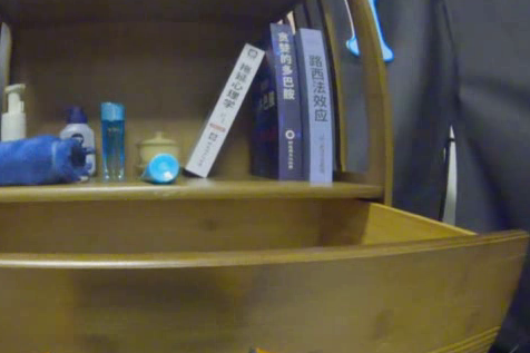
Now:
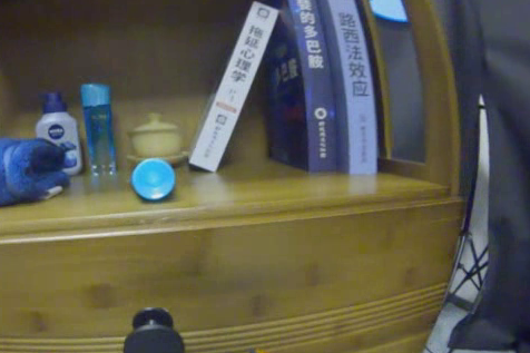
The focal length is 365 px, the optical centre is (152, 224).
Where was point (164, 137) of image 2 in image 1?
[165, 149]
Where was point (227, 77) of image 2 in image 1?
[220, 104]
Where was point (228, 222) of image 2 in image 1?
[213, 198]
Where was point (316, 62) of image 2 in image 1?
[289, 95]
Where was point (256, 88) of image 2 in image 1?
[242, 114]
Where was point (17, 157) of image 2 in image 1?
[61, 148]
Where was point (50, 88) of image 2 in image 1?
[74, 103]
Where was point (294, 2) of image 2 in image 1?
[276, 46]
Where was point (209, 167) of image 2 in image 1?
[201, 174]
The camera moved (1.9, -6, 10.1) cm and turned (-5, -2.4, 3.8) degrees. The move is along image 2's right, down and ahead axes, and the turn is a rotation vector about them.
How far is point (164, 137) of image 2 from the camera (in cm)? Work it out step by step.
In image 1: (165, 149)
Lens distortion: too large to triangulate
Depth by eye ≈ 46.0 cm
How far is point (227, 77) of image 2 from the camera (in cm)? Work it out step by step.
In image 1: (220, 104)
Lens distortion: too large to triangulate
Depth by eye ≈ 37.7 cm
